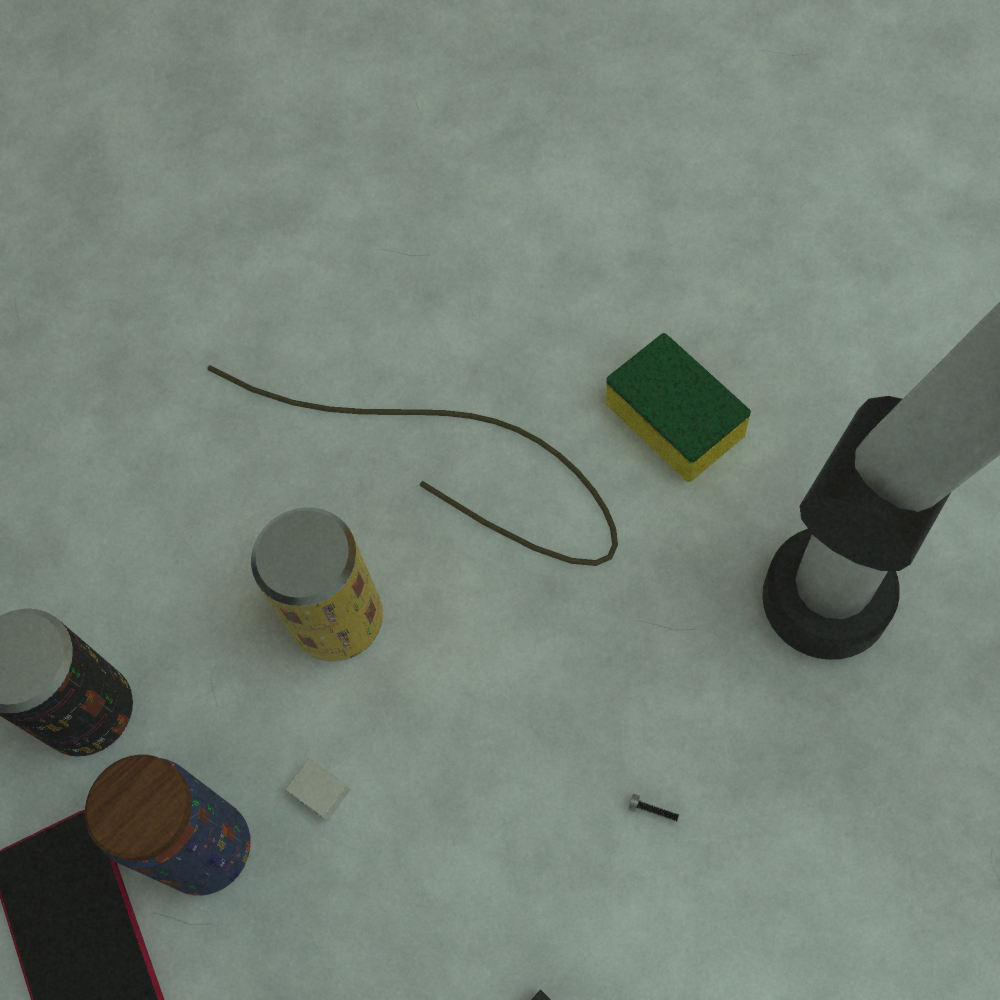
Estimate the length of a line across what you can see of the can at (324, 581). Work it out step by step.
Real span ~ 6.3 cm
Endpoints: (273, 607), (364, 562)
Span in the image = sqrt((364 - 273)**2 + (607 - 562)**2) = 102 px
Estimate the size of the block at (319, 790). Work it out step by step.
Real span ~ 3.4 cm
Endpoints: (297, 774), (338, 804)
Span in the image = sqrt((338 - 297)**2 + (804 - 774)**2) = 51 px
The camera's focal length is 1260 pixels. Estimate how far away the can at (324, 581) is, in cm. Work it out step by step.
Depth = focal length * real span / span in the image = 1260 * 6.3 / 102 = 77.8 cm
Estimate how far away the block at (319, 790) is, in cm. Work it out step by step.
Depth = focal length * real span / span in the image = 1260 * 3.4 / 51 = 84.0 cm
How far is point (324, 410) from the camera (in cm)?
96.0
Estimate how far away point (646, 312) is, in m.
0.982
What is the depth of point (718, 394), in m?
0.904
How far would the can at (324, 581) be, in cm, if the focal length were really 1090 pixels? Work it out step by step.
Depth = focal length * real span / span in the image = 1090 * 6.3 / 102 = 67.3 cm
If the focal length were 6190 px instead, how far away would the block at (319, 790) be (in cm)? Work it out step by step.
Depth = focal length * real span / span in the image = 6190 * 3.4 / 51 = 412.7 cm
